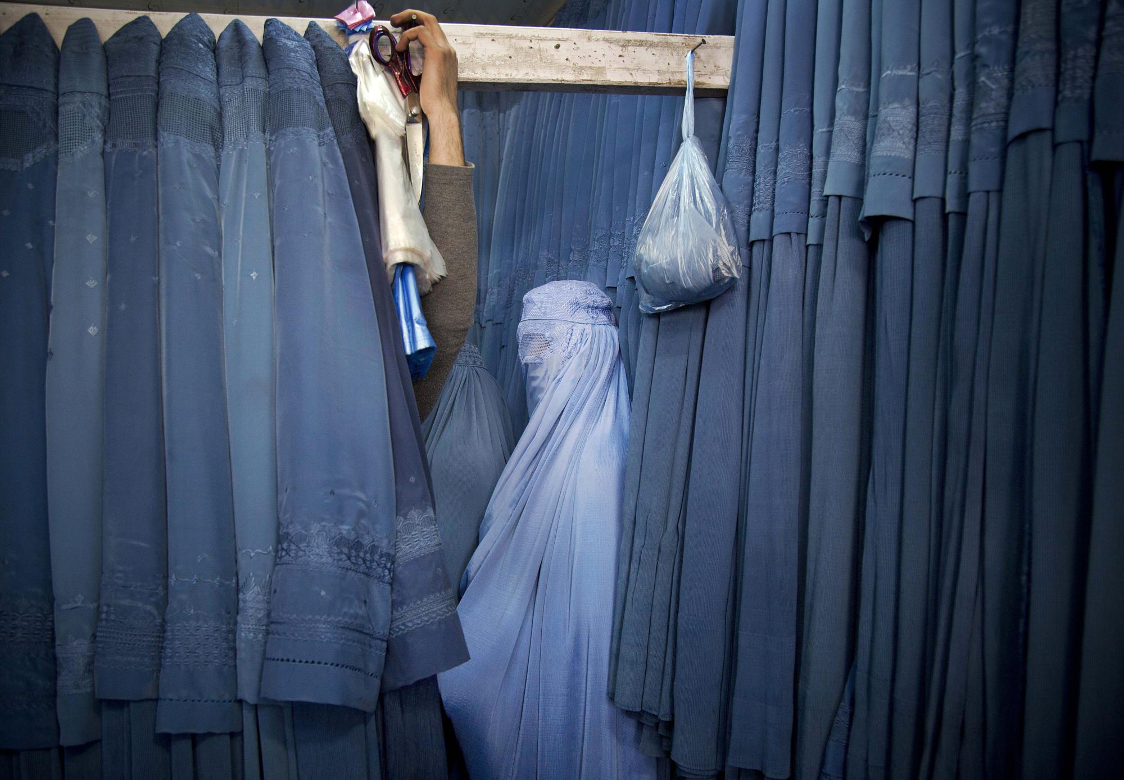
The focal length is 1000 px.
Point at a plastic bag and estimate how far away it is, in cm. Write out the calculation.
Location: (684, 229)
Edges: (675, 308), (693, 54)
Span in the image = √((693 - 675)² + (308 - 54)²) = 255 px
Physical span ≈ 40.2 cm
Depth = focal length · physical span / span in the image = 1000 · 40.2 / 255 = 157.6 cm
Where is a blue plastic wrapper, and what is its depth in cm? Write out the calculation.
Location: (412, 321)
Edges: (401, 263), (422, 377)
Span in the image = √((422 - 401)² + (377 - 263)²) = 116 px
Physical span ≈ 17.6 cm
Depth = focal length · physical span / span in the image = 1000 · 17.6 / 116 = 151.7 cm
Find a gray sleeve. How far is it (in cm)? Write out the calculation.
Location: (458, 266)
Edges: (425, 417), (456, 165)
Span in the image = √((456 - 425)² + (417 - 165)²) = 254 px
Physical span ≈ 39.4 cm
Depth = focal length · physical span / span in the image = 1000 · 39.4 / 254 = 155.1 cm
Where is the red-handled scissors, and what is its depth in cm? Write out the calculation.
Location: (397, 67)
Edges: (375, 25), (419, 119)
Span in the image = √((419 - 375)² + (119 - 25)²) = 104 px
Physical span ≈ 16.3 cm
Depth = focal length · physical span / span in the image = 1000 · 16.3 / 104 = 156.7 cm
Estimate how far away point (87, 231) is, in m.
1.412
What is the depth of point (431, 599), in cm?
140.5
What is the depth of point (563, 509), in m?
1.868
